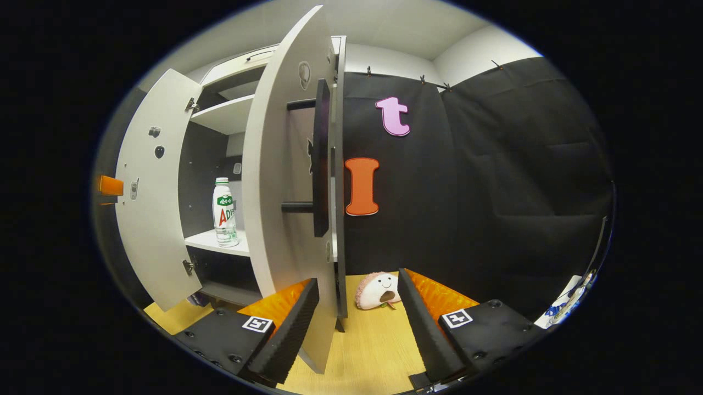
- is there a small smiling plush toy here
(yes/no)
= yes
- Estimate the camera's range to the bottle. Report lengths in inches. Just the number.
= 14.7
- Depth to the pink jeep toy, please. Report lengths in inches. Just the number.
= no pink jeep toy in view
